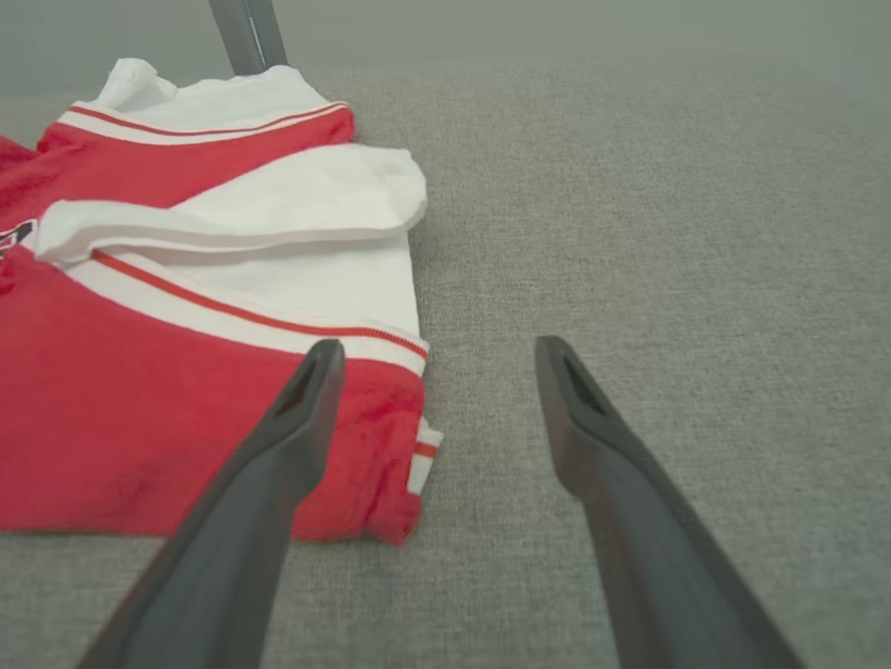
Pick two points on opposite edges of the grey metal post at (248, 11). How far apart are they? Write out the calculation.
Actual size ≈ 6.7 cm
Endpoints: (216, 20), (272, 5)
Size in the image = √((272 − 216)² + (20 − 5)²) = 58 px
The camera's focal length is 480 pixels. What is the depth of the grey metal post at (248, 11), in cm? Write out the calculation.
Distance from the camera = focal length × actual size ÷ size in the image = 480 × 6.7 ÷ 58 = 55.4 cm
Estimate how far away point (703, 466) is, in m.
0.139
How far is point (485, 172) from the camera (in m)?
0.229
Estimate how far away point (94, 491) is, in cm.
13.8
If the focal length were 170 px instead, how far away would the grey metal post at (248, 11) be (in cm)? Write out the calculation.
Distance from the camera = focal length × actual size ÷ size in the image = 170 × 6.7 ÷ 58 = 19.6 cm
